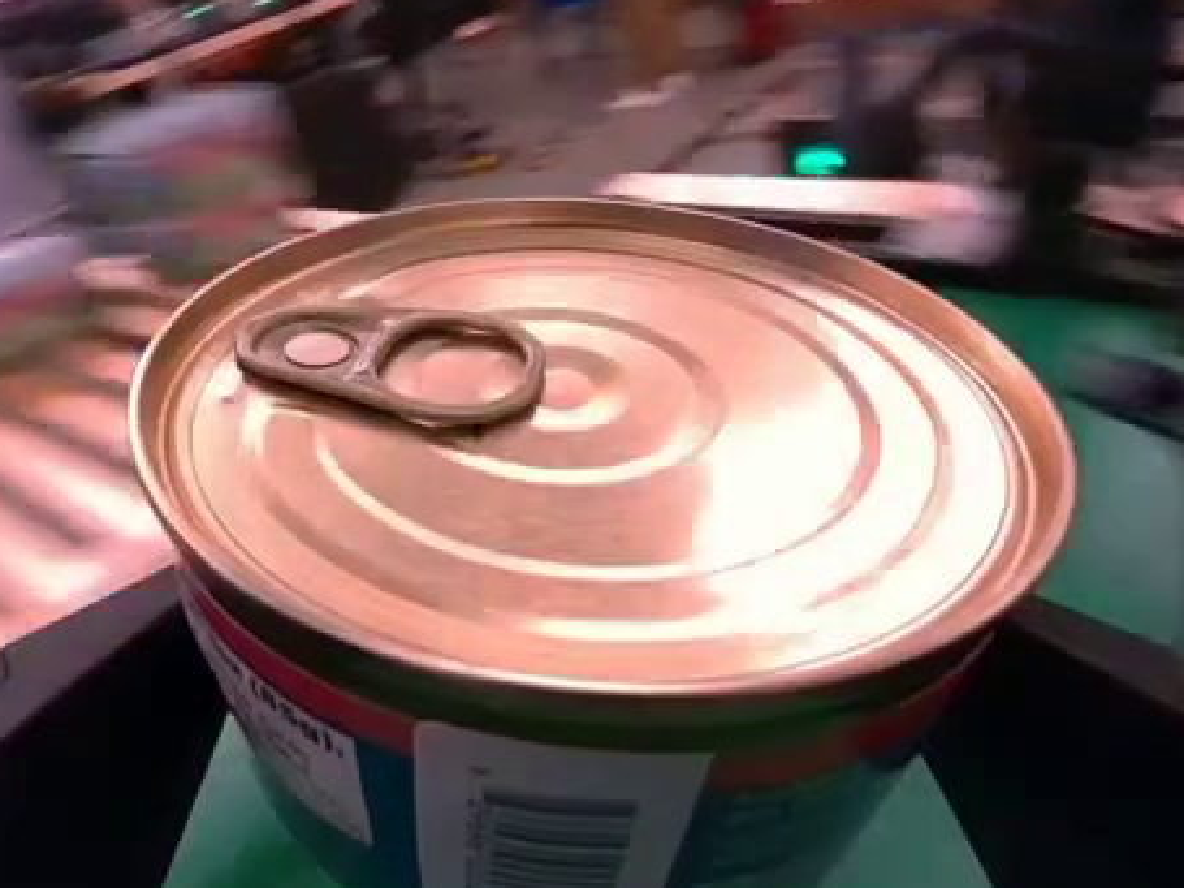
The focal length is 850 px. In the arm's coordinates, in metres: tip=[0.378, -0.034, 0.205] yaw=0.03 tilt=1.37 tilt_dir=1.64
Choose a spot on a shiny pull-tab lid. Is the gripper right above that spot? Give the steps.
Shiny pull-tab lid: at (318, 347)
Spot straight below the gripper: (568, 589)
Error right in the image: about -0.021 m
Error up in the image: about -0.001 m
Image right, in the arm's axes = (cos(yaw), sin(yaw)) = (cos(0.03), sin(0.03)) = (1.000, 0.030)
Image up, in the arm's axes = (-sin(yaw), cos(yaw)) = (-0.030, 1.000)
Move = error right * image right + error up * image up = -0.021 * (1.000, 0.030) + (-0.001) * (-0.030, 1.000) = (-0.021, -0.002) m
Target = tip + move = (0.378, -0.034) + (-0.021, -0.002) = (0.357, -0.036) m
Length of the move = sqrt((-0.021)^2 + (-0.002)^2) = 0.021 m
Lined up (within 0.02 m)? 0.021 >= 0.02, so no
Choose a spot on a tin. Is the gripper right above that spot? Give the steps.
Tin: at (607, 477)
Spot straight below the gripper: (568, 589)
Error right in the image: about 0.007 m
Error up in the image: about -0.016 m (as if seen from straight overhead; perspective puts the point's pixel above the landing spot)
Image right, in the arm's axes = (cos(yaw), sin(yaw)) = (cos(0.03), sin(0.03)) = (1.000, 0.030)
Image up, in the arm's axes = (-sin(yaw), cos(yaw)) = (-0.030, 1.000)
Move = error right * image right + error up * image up = 0.007 * (1.000, 0.030) + (-0.016) * (-0.030, 1.000) = (0.007, -0.016) m
Target = tip + move = (0.378, -0.034) + (0.007, -0.016) = (0.385, -0.050) m
Length of the move = sqrt(0.007^2 + (-0.016)^2) = 0.017 m
Lined up (within 0.02 m)? 0.017 < 0.02, so yes
